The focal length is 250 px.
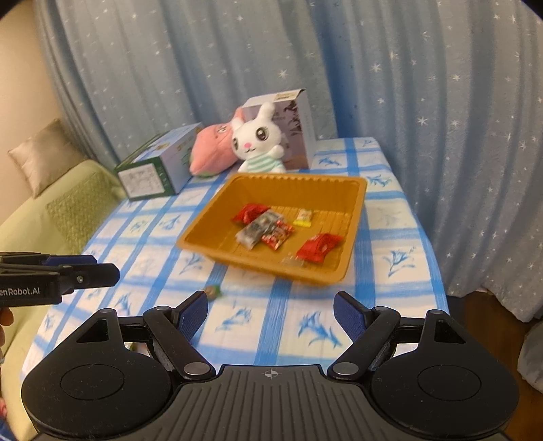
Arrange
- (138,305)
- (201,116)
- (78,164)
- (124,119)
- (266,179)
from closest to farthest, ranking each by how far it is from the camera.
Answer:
1. (138,305)
2. (266,179)
3. (201,116)
4. (124,119)
5. (78,164)

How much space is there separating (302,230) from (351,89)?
497 mm

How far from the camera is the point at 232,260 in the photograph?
34.7cm

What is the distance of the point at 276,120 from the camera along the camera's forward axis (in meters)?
0.541

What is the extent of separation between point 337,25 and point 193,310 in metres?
0.784

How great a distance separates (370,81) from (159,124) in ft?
2.935

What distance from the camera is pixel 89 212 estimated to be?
113.5cm

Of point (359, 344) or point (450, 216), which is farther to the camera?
point (450, 216)

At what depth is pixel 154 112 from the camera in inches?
37.69

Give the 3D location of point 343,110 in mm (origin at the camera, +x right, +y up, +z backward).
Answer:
(224, 382, -693)

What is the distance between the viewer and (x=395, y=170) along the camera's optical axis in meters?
0.709

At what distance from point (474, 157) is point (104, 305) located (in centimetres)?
101.5

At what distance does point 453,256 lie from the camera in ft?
2.709

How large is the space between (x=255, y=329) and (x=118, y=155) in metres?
1.450

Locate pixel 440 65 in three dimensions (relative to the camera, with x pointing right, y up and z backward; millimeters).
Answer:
(436, 433, -432)

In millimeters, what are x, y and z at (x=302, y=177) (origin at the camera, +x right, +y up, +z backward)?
(58, 104, -454)

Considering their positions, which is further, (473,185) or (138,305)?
(473,185)

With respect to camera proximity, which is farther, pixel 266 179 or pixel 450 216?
pixel 450 216

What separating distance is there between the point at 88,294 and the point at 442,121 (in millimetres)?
991

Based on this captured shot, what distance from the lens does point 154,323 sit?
0.080 meters

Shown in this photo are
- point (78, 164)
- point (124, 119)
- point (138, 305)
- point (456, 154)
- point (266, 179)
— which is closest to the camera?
point (138, 305)

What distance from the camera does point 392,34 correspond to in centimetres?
42.8

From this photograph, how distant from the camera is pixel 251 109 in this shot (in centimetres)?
54.1
